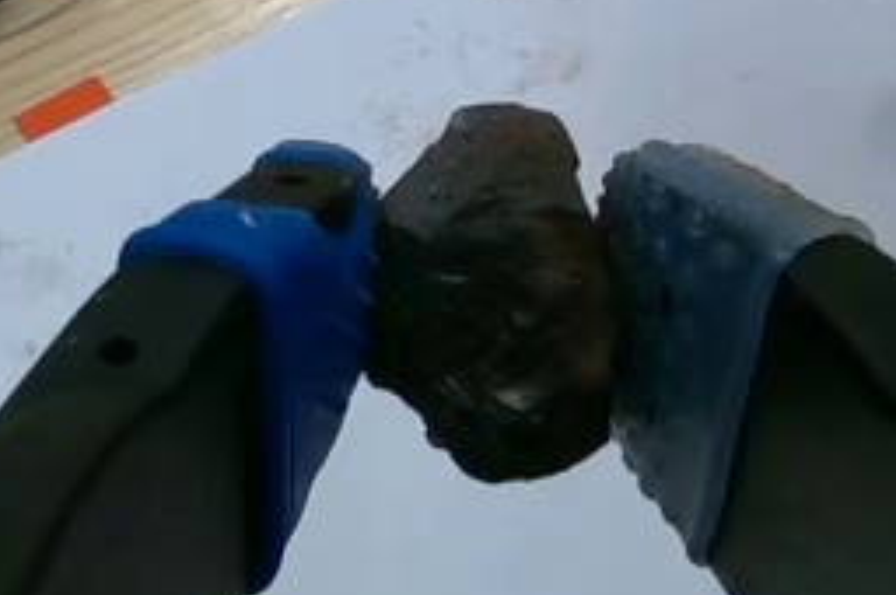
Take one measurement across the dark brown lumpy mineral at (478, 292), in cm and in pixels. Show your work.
Real size ≈ 2.3 cm
Opposite edges: (372, 292), (610, 292)
Size in pixels = 610 − 372 = 238 px
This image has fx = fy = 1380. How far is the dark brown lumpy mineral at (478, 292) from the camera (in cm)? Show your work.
Depth = focal length × real size ÷ size in pixels = 1380 × 2.3 ÷ 238 = 13.3 cm
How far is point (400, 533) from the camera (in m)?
0.249
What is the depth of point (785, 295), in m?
0.109
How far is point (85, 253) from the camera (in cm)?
26.7
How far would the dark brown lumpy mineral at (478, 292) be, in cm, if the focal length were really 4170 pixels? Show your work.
Depth = focal length × real size ÷ size in pixels = 4170 × 2.3 ÷ 238 = 40.3 cm
